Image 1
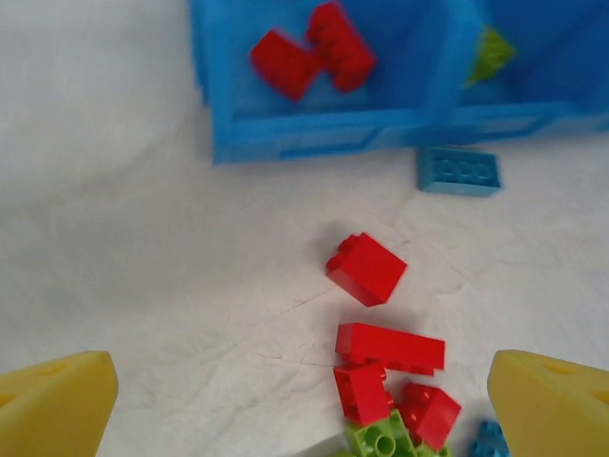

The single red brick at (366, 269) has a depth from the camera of 9.6 inches.
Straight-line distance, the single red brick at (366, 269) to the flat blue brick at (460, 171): 4.8 inches.
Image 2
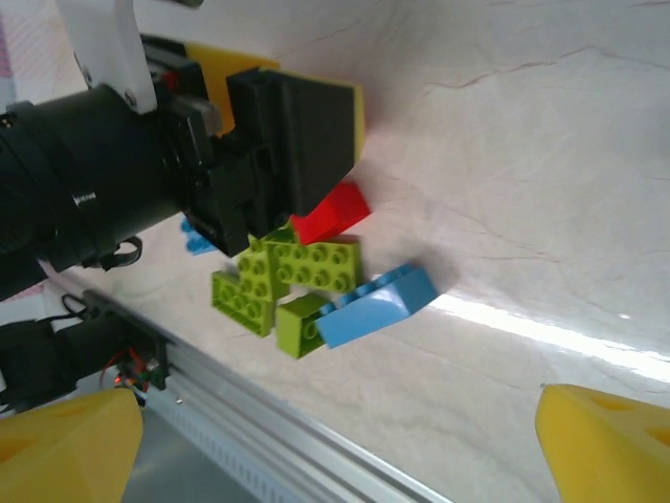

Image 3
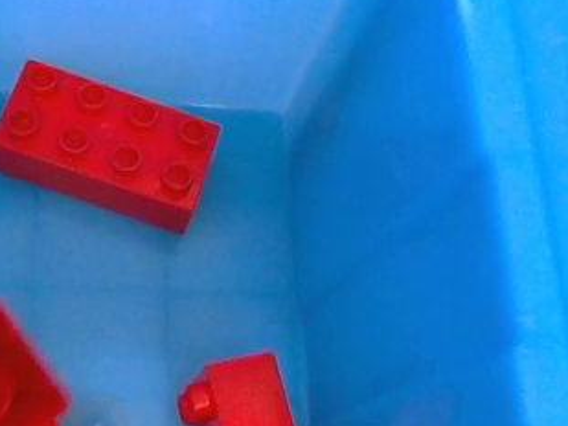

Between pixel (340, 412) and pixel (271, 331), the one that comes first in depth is pixel (340, 412).
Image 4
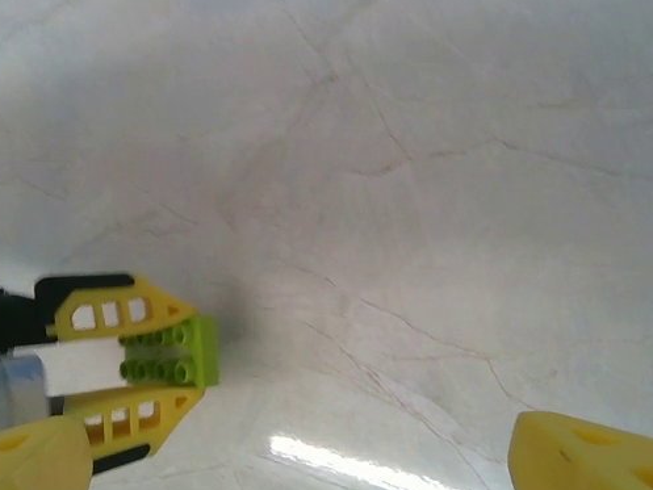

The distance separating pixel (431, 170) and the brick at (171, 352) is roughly 5.5 inches.
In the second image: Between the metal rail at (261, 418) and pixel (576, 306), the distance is 10.9 inches.
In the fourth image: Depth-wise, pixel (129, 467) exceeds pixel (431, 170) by 2.8 inches.
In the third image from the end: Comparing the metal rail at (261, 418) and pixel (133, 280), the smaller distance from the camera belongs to the metal rail at (261, 418).
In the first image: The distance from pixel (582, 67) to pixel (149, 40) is 13.5 inches.
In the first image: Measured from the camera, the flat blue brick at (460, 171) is 11.7 inches away.
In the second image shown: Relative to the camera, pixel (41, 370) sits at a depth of 16.2 inches.
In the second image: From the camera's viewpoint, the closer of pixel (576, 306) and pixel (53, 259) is pixel (53, 259).
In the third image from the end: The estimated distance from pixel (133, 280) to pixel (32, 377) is 5.2 inches.
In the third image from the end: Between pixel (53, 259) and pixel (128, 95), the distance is 2.4 inches.
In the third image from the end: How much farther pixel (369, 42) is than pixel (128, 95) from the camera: 2.8 inches.
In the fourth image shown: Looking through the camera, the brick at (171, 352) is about 9.0 inches away.
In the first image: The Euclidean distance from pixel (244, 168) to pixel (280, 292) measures 3.7 inches.
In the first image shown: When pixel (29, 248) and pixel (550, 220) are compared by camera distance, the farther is pixel (550, 220).
